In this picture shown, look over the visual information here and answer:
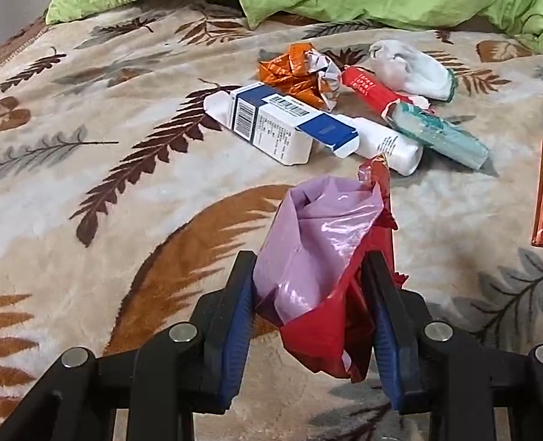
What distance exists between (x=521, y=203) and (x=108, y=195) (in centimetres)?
31.8

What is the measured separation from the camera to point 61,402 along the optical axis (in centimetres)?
5.8

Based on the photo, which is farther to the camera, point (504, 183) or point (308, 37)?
point (308, 37)

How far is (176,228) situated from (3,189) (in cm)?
17.7

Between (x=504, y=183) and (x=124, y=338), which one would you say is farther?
(x=504, y=183)

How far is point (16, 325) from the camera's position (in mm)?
176

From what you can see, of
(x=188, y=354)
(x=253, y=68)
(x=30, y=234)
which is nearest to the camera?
(x=188, y=354)

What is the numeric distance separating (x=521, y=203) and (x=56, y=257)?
1.112 feet

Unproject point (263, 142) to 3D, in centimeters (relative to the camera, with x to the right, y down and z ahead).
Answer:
(-0.6, -6.3, 29.5)

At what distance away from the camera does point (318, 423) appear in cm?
14.9

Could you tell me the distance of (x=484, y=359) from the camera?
65 millimetres

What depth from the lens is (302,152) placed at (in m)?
0.280

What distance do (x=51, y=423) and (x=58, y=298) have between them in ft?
0.521

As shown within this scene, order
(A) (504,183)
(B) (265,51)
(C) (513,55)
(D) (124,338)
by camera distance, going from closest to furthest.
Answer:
(D) (124,338), (A) (504,183), (B) (265,51), (C) (513,55)

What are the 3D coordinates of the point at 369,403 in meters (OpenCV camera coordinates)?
(0.043, 0.087, 0.154)

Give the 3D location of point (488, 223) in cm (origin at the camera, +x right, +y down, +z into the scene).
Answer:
(15.3, 0.6, 23.1)

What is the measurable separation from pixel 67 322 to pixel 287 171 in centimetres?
19.0

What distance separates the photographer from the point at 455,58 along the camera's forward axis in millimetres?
457

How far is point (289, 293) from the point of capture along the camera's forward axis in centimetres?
8.9

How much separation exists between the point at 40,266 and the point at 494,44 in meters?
0.710

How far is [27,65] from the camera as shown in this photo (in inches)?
18.56

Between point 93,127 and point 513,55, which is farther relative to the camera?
point 513,55

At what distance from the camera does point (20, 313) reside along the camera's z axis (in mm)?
182
